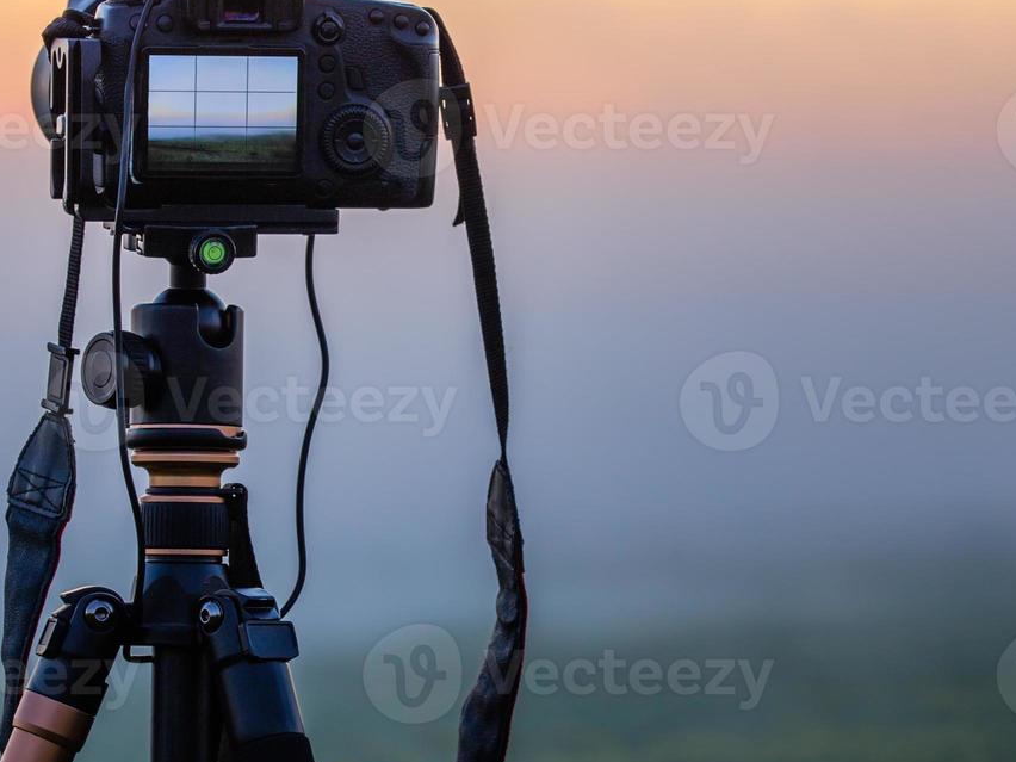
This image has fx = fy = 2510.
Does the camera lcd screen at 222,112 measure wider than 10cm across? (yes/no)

No

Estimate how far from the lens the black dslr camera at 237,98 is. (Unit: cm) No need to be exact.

About 94cm

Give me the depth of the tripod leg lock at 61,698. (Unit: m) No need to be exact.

About 0.93m

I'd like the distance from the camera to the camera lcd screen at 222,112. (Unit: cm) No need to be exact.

About 94cm

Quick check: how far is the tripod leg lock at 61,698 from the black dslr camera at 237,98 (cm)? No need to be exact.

About 23cm

